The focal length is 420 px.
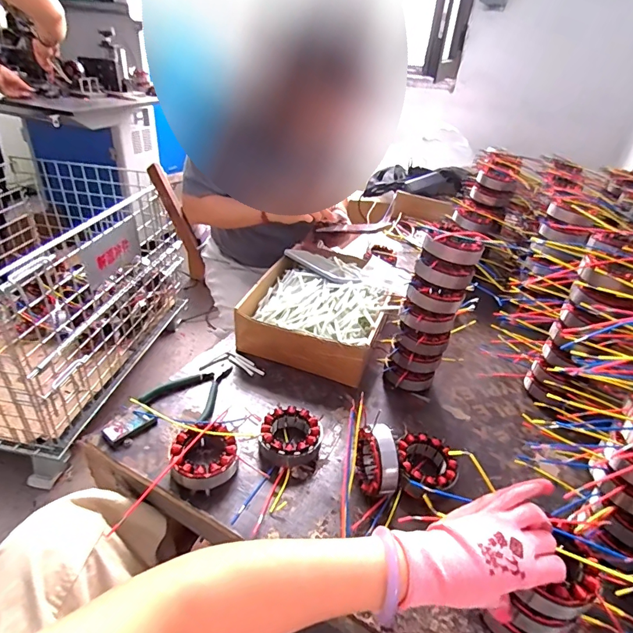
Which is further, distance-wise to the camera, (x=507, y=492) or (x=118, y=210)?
(x=118, y=210)

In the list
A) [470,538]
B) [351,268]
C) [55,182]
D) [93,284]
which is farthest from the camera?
[55,182]

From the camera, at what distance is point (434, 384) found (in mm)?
743

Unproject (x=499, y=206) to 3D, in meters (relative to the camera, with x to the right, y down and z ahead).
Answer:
(0.434, -0.262, 1.001)

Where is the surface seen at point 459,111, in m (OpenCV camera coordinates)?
(0.642, -0.922, 1.896)

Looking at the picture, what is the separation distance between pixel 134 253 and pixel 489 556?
121.4 cm

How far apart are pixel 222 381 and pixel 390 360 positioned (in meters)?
0.29

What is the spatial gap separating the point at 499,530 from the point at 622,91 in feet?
6.28

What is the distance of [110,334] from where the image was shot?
1.24 metres

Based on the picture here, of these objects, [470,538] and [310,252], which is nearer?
[470,538]

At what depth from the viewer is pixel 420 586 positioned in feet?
1.11

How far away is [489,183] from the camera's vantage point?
968 mm

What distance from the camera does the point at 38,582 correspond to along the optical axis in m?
0.40

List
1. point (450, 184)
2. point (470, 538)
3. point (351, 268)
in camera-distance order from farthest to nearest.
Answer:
point (450, 184)
point (351, 268)
point (470, 538)

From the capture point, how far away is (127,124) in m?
1.78

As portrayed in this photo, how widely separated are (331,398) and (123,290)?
85.3 cm

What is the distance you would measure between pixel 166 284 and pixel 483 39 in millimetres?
1608

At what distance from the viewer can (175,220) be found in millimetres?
1414

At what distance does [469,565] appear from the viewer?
34.9cm

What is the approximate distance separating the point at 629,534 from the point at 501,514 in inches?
8.41

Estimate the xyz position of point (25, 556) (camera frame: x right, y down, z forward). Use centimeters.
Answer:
(-28.5, 23.5, 41.2)

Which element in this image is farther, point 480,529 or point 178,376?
point 178,376

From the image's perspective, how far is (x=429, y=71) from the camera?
1.47m
